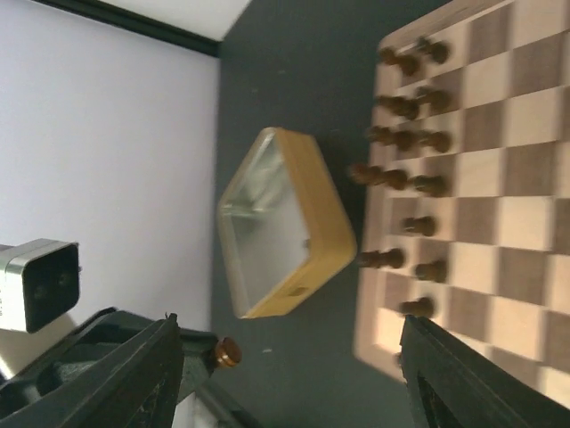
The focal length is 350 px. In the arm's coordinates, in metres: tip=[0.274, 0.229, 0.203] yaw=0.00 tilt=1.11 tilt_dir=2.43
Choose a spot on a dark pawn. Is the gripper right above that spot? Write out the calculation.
Dark pawn: at (372, 259)
Spot straight below the gripper: (559, 306)
Error right in the picture ≈ -0.101 m
Error up in the picture ≈ 0.029 m
Picture right, in the arm's axes = (cos(yaw), sin(yaw)) = (cos(0.00), sin(0.00)) = (1.000, 0.000)
Picture up, in the arm's axes = (-sin(yaw), cos(yaw)) = (0.000, 1.000)
Move = error right × picture right + error up × picture up = -0.101 × (1.000, 0.000) + 0.029 × (0.000, 1.000) = (-0.101, 0.029) m
New position = tip + move = (0.274, 0.229) + (-0.101, 0.029) = (0.173, 0.258) m
Length of the move = √((-0.101)² + 0.029²) = 0.105 m
Lined up (within 0.02 m)? 0.105 ≥ 0.02, so no
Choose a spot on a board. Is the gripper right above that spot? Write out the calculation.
Board: at (501, 238)
Spot straight below the gripper: (559, 306)
Error right in the picture ≈ -0.024 m
Error up in the picture ≈ 0.039 m
Picture right, in the arm's axes = (cos(yaw), sin(yaw)) = (cos(0.00), sin(0.00)) = (1.000, 0.000)
Picture up, in the arm's axes = (-sin(yaw), cos(yaw)) = (0.000, 1.000)
Move = error right × picture right + error up × picture up = -0.024 × (1.000, 0.000) + 0.039 × (0.000, 1.000) = (-0.024, 0.039) m
New position = tip + move = (0.274, 0.229) + (-0.024, 0.039) = (0.250, 0.268) m
Length of the move = √((-0.024)² + 0.039²) = 0.046 m
Lined up (within 0.02 m)? 0.046 ≥ 0.02, so no
